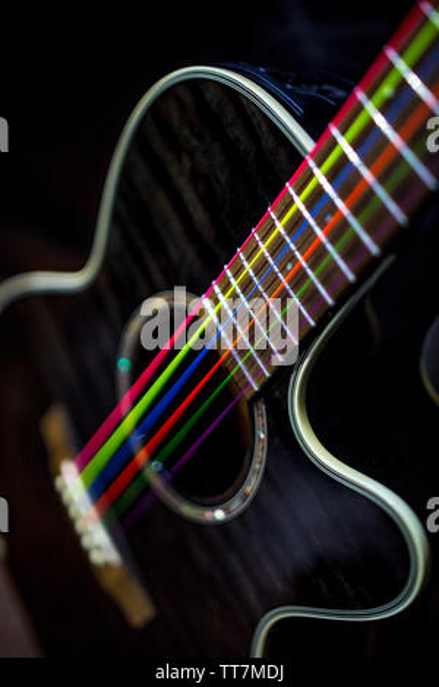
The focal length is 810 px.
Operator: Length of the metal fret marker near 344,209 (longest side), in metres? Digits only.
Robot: 0.052
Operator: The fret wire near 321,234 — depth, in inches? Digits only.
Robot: 14.6
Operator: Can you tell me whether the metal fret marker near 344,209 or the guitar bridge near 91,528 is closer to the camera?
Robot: metal fret marker
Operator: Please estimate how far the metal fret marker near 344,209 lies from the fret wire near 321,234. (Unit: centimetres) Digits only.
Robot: 1.8
